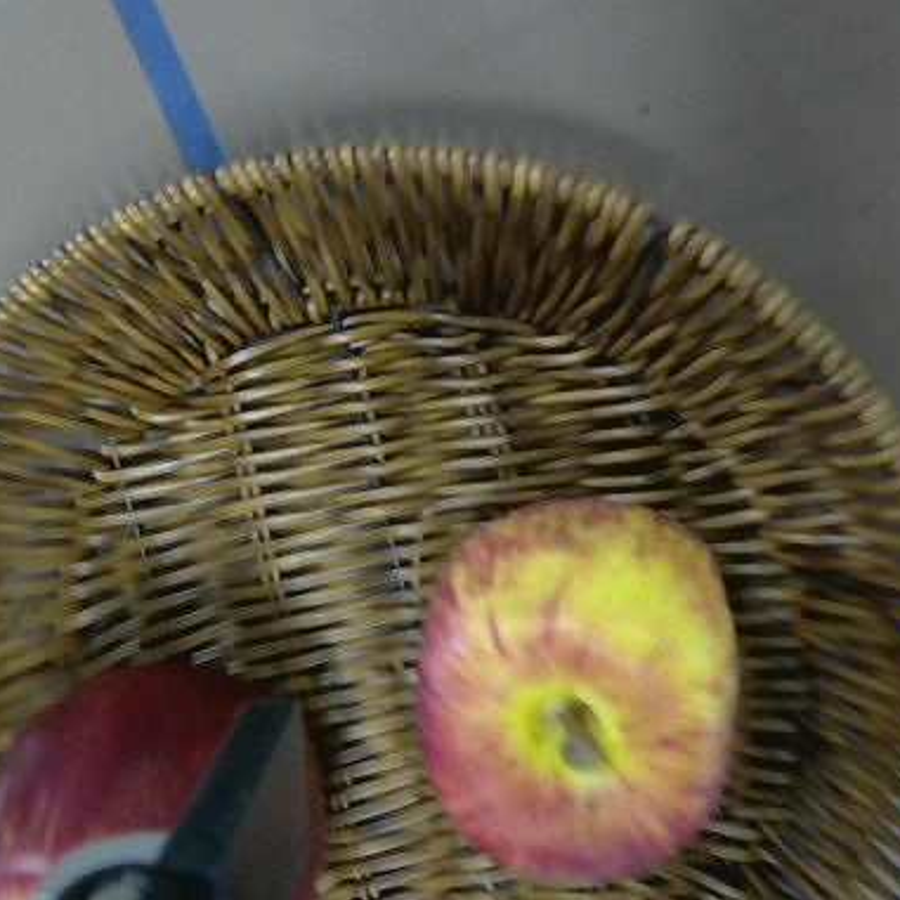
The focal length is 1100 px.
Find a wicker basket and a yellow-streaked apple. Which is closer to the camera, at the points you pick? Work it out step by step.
Wicker basket: pixel (119, 398), depth ≈ 26.8 cm
Yellow-streaked apple: pixel (577, 686), depth ≈ 21.0 cm
Compare the depths: 21.0 < 26.8
Closer: yellow-streaked apple
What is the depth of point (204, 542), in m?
0.27
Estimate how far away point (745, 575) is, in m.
0.26
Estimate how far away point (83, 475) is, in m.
0.28
